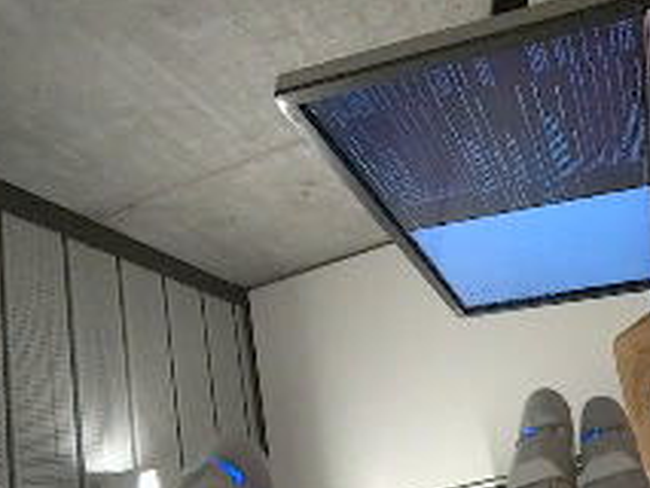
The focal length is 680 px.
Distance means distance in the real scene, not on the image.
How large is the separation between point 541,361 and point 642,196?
1.437m

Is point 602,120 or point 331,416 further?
point 331,416

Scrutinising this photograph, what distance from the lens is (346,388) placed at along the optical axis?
2.469 m

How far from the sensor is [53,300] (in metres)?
1.979

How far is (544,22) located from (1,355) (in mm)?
1584

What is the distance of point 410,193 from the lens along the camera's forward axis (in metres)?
0.845

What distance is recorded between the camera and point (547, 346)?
2169mm

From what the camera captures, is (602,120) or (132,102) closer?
(602,120)

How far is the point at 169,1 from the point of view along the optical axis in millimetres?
1496

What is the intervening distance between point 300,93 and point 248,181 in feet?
4.604

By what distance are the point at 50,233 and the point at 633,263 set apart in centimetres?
160.9

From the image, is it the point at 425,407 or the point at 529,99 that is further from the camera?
the point at 425,407

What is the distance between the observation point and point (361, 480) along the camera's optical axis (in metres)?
2.322

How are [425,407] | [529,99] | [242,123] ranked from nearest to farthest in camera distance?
[529,99] → [242,123] → [425,407]

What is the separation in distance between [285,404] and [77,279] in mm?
856

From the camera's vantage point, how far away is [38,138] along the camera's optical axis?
1.843 metres

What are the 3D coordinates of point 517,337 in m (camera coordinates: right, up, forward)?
(0.666, -0.295, 2.233)

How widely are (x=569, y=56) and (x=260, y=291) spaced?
224.2 cm

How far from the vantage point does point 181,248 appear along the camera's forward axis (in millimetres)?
2414

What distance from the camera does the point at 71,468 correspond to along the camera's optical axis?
5.958ft

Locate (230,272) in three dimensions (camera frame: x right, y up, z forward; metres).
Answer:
(-0.324, -0.114, 2.602)

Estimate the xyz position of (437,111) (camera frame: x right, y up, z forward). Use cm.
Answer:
(12.0, 12.1, 70.5)

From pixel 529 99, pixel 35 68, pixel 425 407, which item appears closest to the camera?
pixel 529 99
